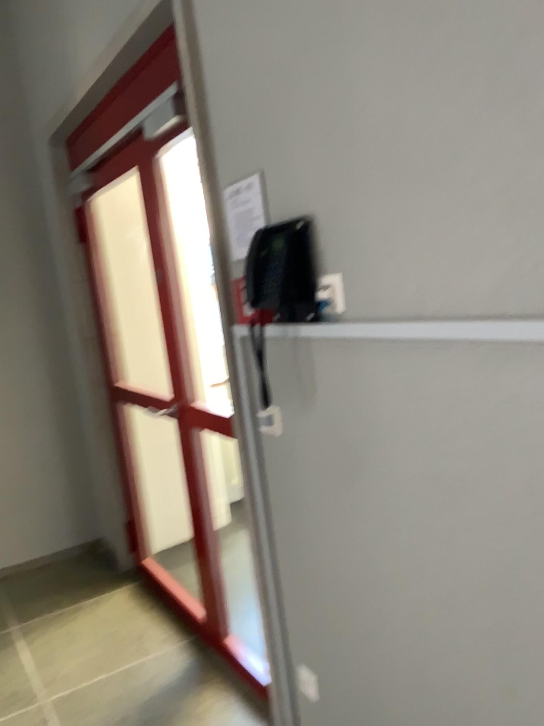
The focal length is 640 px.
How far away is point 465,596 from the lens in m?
1.28

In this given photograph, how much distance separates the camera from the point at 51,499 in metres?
3.91

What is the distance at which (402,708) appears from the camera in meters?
1.53

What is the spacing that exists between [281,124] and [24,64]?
267 centimetres

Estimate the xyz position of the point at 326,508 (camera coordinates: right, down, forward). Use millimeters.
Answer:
(143, 382, 1675)

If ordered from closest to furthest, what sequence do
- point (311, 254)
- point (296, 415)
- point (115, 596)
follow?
point (311, 254)
point (296, 415)
point (115, 596)

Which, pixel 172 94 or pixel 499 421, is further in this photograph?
pixel 172 94

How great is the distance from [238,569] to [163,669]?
0.90 m

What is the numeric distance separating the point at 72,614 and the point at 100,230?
2091mm

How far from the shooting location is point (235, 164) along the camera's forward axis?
176 centimetres

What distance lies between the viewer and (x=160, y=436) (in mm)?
3765

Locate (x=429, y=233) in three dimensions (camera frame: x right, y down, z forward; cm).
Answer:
(29, -24, 119)

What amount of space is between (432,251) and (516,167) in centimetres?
23

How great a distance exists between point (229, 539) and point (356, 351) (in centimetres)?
279

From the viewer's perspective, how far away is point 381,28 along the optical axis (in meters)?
1.19

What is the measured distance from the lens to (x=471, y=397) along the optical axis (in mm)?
1174

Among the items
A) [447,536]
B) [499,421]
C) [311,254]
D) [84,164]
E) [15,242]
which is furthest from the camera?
[15,242]

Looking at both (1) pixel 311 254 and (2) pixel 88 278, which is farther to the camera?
(2) pixel 88 278

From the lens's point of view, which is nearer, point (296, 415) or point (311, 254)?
point (311, 254)

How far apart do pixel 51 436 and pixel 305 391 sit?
268cm

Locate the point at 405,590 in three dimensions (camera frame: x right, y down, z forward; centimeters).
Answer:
(30, 51, 145)

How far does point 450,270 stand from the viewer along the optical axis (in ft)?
3.81

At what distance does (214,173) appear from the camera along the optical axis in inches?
73.2
